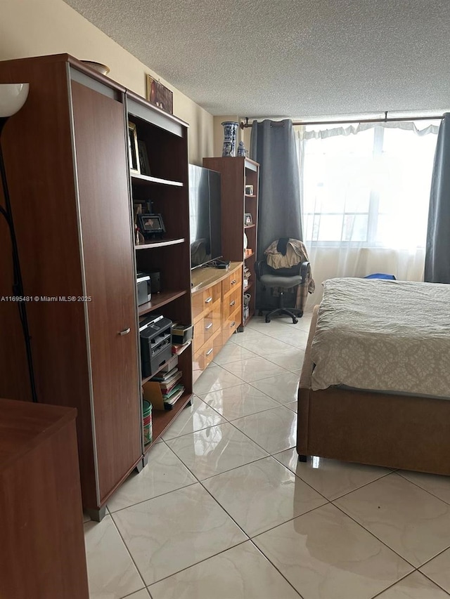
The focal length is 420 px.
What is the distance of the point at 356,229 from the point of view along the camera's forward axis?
5129mm

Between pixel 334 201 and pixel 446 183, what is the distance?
3.99ft

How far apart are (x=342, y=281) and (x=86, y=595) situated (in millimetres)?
2874

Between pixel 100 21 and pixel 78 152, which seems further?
pixel 100 21

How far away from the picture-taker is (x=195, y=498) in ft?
6.39

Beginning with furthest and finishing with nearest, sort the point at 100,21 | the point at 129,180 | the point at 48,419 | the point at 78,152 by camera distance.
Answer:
the point at 100,21 > the point at 129,180 > the point at 78,152 > the point at 48,419

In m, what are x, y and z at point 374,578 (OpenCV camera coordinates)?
(0.55, 1.02, 1.53)

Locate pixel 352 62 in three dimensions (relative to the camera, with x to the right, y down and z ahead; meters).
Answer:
(0.93, -1.72, 3.03)

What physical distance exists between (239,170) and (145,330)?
2543 mm

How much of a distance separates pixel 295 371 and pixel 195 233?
1.41m

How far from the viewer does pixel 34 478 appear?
1027 mm

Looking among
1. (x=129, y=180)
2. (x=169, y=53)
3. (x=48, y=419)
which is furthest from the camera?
(x=169, y=53)

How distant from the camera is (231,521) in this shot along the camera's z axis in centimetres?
180

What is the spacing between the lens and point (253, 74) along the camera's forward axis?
3285mm

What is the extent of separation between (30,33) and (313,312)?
2.75 m

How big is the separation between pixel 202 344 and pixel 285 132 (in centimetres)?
302

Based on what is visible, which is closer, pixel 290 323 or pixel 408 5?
pixel 408 5

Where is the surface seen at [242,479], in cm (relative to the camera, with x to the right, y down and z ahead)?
(9, 90, 208)

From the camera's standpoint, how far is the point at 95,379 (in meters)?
1.70

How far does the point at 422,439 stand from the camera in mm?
2039

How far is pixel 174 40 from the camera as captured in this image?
2604 mm

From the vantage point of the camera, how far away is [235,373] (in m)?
3.41

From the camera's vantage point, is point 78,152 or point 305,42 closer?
point 78,152
